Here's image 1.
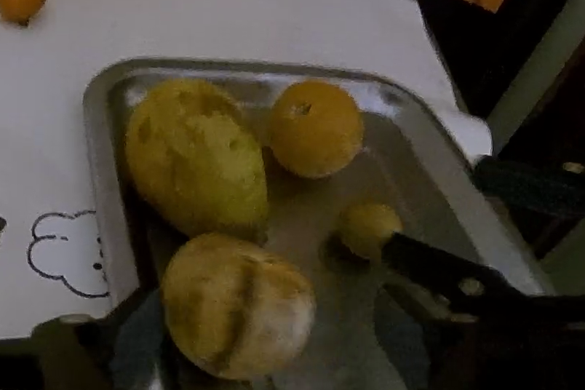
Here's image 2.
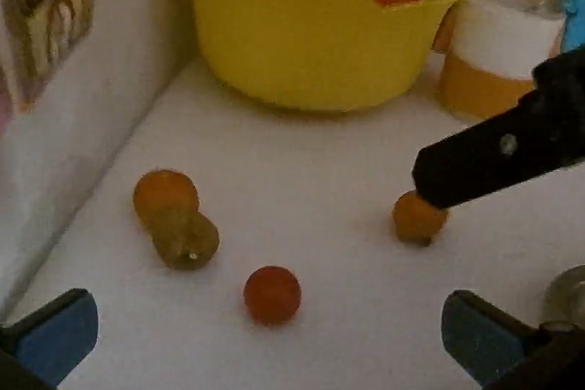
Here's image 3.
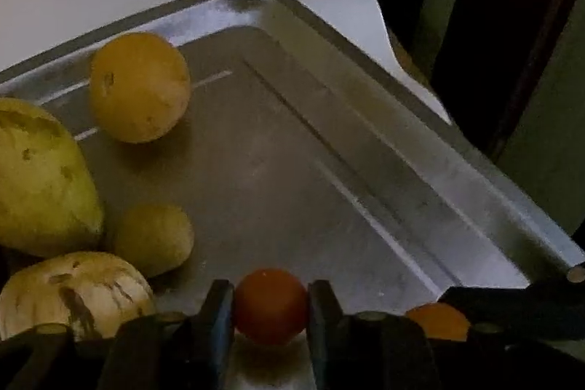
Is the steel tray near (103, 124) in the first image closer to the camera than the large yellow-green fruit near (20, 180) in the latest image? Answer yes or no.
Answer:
No
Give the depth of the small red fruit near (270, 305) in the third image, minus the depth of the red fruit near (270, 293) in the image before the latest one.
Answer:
-6.1 cm
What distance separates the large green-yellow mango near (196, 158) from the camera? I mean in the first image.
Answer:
19.0 cm
